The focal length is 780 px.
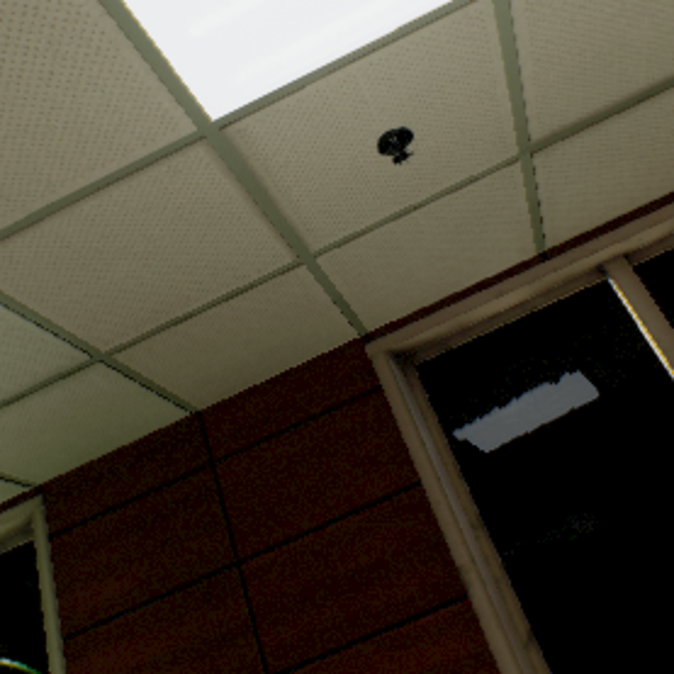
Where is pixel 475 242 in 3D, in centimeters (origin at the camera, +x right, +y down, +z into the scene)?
(65, -47, 369)

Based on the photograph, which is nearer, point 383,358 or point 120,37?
point 120,37

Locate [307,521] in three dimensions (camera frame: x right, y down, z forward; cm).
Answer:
(-15, 85, 398)

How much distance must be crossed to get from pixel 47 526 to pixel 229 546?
1.08m

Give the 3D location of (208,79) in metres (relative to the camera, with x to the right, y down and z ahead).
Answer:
(-0.38, -0.77, 2.18)

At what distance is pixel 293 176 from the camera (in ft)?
9.02

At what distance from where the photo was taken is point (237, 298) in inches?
133

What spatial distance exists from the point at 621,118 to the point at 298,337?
180 centimetres

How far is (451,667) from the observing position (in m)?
3.63

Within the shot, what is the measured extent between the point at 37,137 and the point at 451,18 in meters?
1.31

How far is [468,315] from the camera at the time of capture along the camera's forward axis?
4.10 m

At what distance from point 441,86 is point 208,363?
187 centimetres

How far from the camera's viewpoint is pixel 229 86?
2.24 m

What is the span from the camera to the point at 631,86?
299 centimetres

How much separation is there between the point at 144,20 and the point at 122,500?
2.96 m

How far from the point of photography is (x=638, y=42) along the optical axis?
9.05 feet

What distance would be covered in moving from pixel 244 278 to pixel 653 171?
2.00 meters

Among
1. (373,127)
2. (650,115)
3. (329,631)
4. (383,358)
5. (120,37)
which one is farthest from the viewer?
(383,358)

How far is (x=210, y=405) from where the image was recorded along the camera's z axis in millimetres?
4279

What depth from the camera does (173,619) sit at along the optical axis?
4018mm

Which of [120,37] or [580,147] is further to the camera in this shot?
[580,147]

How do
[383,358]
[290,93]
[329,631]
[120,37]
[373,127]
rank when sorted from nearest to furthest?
[120,37] < [290,93] < [373,127] < [329,631] < [383,358]

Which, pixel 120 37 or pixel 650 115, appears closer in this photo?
pixel 120 37
